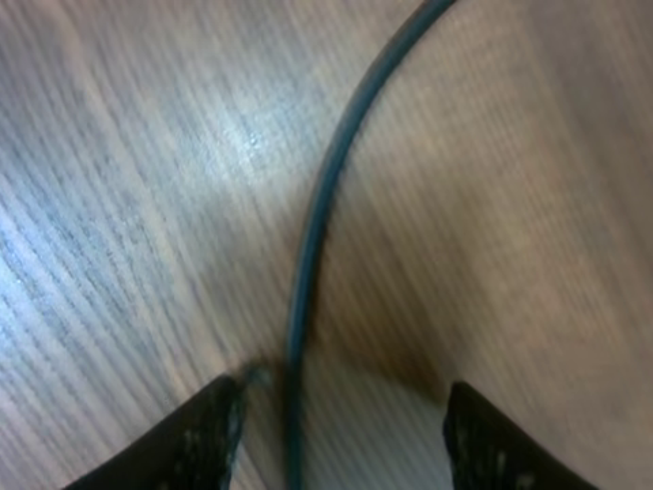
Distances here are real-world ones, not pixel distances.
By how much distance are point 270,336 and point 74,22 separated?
0.261ft

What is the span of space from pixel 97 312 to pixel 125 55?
0.06m

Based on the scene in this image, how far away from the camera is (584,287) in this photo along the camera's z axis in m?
0.10

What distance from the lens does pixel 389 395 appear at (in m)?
0.10

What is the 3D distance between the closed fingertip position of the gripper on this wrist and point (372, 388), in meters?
0.01

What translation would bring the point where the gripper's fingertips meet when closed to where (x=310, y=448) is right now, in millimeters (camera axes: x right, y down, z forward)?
(-8, 14, 9)

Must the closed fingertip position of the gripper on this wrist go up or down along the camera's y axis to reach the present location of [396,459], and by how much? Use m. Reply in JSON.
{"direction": "down", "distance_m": 0.018}

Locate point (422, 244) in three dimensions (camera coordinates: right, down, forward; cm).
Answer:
(2.2, 0.0, 10.2)

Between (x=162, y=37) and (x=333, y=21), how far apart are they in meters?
0.04

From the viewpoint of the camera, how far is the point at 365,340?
0.10 meters

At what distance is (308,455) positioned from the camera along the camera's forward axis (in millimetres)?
104

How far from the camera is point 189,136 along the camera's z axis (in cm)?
9.8

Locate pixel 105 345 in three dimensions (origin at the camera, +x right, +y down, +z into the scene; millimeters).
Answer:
(-49, 22, 100)

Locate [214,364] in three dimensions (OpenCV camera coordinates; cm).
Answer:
(-2.6, 2.7, 10.2)

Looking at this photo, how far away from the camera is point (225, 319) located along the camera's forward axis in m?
0.10

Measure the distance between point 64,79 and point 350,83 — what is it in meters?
0.06

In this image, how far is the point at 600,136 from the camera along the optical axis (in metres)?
0.10

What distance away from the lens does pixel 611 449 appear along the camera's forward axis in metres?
0.11

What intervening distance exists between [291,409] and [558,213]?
0.08 metres

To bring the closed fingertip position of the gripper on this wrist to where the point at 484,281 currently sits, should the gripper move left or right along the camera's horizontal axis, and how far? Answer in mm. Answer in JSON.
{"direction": "right", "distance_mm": 34}

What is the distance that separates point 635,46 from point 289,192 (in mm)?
91

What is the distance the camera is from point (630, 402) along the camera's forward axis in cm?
10.8
